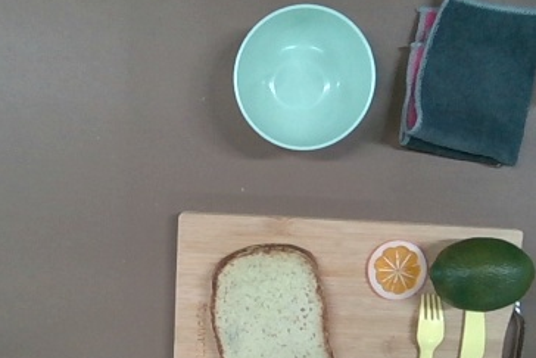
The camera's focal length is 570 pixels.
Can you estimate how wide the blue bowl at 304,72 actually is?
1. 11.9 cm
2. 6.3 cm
1.
